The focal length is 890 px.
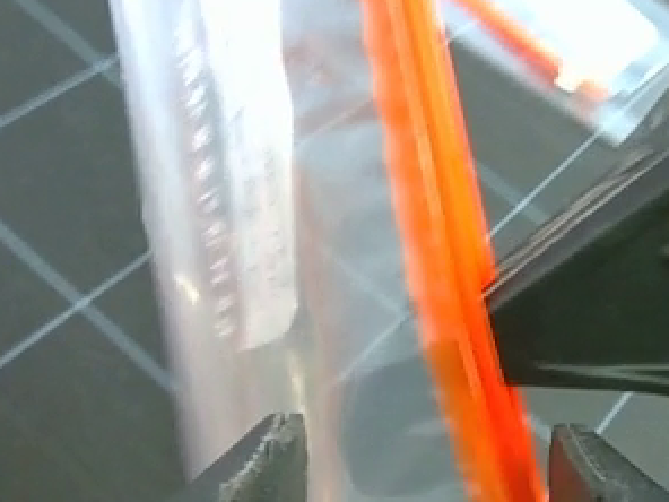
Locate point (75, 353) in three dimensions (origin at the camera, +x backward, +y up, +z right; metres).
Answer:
(-0.404, -0.046, -0.113)

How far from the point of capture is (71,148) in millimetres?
470

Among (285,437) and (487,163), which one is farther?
(487,163)

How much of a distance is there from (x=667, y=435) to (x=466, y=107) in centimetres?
22.3

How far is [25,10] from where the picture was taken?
0.522 m

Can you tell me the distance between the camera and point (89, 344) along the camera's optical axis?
1.338ft

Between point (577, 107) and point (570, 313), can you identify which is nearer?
point (570, 313)

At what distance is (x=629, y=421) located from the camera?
1.367 feet

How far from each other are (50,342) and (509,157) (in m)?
0.263

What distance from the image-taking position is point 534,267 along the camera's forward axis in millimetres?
133

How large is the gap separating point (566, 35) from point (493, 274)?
0.468 metres

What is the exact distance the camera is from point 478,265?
0.454 ft

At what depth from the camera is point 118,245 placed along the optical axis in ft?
1.445

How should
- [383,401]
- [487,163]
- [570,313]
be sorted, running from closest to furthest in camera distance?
[570,313]
[383,401]
[487,163]

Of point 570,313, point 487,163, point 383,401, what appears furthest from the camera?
point 487,163

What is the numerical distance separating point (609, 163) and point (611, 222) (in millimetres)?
410

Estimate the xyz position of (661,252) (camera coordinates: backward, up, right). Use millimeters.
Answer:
(-126, 0, 48)

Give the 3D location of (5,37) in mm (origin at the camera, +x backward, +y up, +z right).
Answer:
(-508, 112, -173)

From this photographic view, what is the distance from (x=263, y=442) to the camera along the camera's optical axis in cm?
13.4

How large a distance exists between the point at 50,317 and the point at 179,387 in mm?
66

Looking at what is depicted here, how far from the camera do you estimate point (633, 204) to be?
0.125 meters

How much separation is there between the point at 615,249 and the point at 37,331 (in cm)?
33.2
